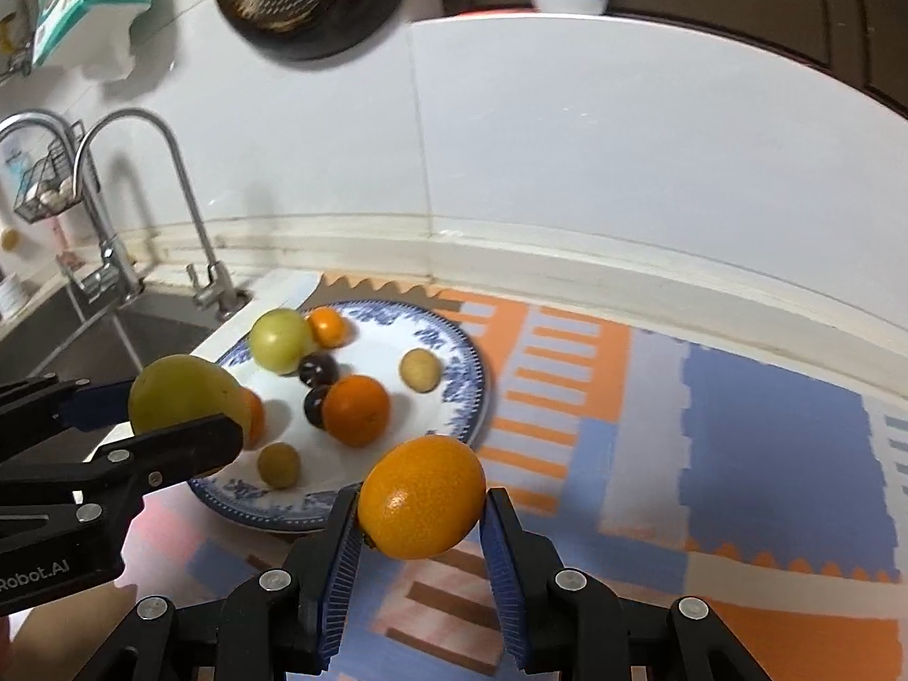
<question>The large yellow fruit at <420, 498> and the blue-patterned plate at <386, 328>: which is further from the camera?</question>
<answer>I'd go with the blue-patterned plate.</answer>
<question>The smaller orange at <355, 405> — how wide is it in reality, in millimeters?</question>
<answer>About 39 millimeters.</answer>
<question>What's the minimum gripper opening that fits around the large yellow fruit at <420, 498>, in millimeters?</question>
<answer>roughly 36 millimeters</answer>
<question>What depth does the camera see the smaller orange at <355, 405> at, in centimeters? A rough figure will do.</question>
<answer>The depth is 24 centimeters.</answer>
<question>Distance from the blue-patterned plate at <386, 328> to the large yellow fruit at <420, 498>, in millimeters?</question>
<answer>Around 247 millimeters, point to point.</answer>
